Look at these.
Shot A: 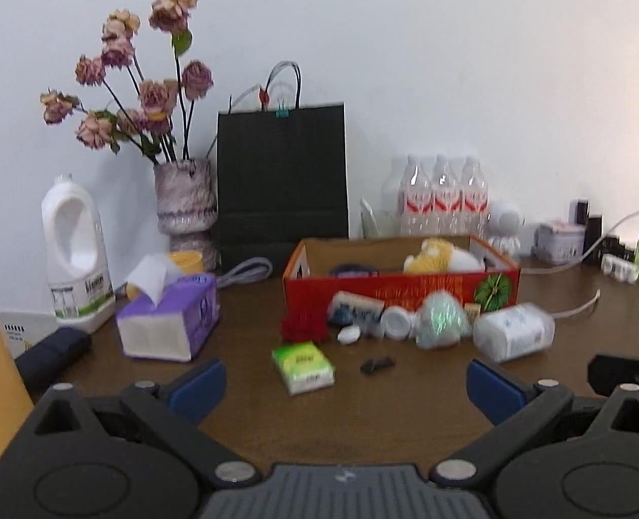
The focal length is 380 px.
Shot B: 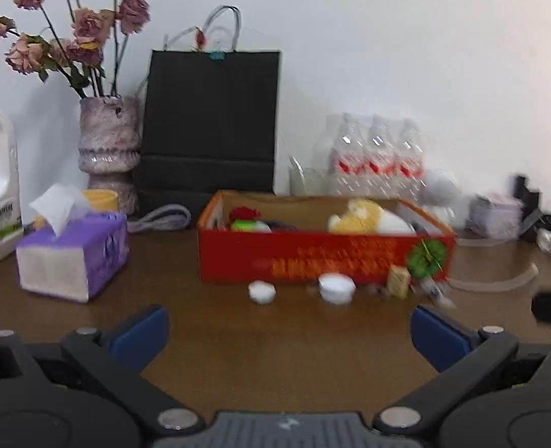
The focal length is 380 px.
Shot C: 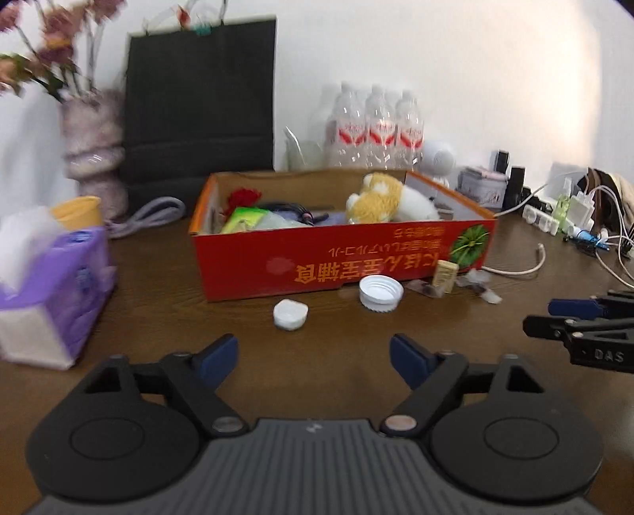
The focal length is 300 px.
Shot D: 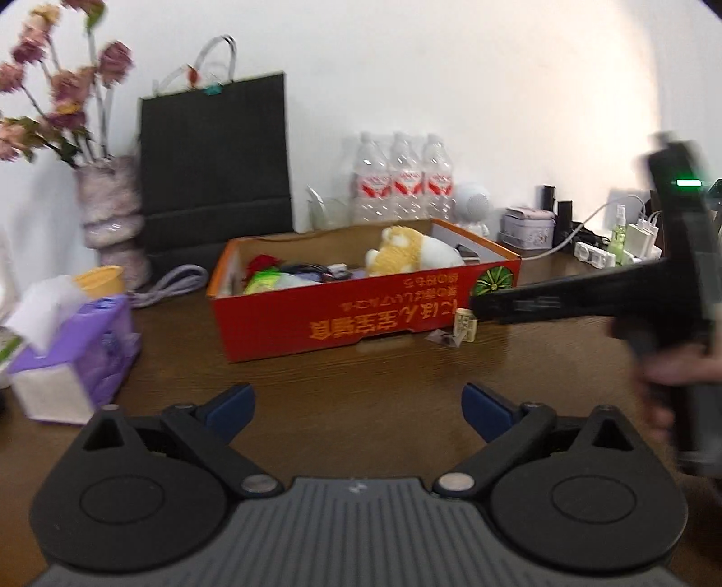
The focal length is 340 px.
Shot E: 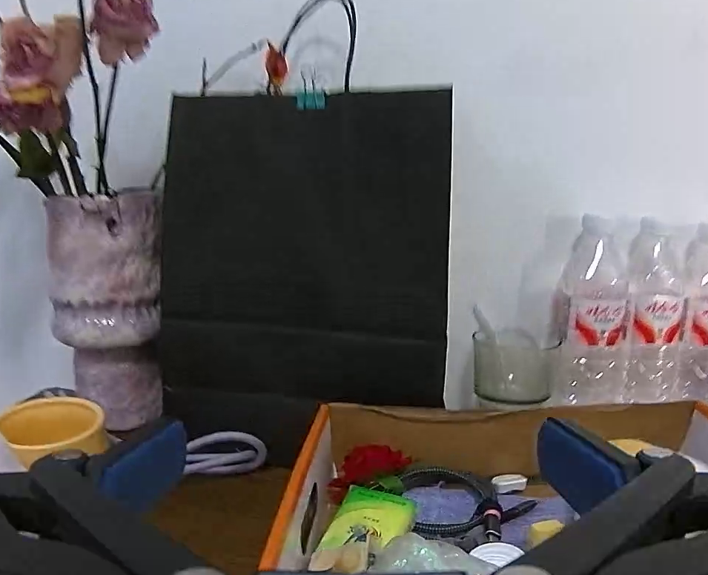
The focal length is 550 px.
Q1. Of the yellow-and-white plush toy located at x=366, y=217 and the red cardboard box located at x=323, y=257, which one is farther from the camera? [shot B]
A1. The yellow-and-white plush toy.

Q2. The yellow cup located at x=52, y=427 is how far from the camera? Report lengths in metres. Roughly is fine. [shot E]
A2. 0.40 meters.

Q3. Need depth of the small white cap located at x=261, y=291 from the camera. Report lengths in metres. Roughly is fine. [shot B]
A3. 0.43 meters.

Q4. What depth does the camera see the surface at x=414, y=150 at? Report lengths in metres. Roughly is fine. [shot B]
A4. 0.74 meters.

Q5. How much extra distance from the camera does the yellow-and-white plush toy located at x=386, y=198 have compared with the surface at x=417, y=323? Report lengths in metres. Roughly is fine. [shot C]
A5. 0.13 meters.

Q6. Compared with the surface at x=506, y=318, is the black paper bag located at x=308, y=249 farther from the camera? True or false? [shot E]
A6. False.

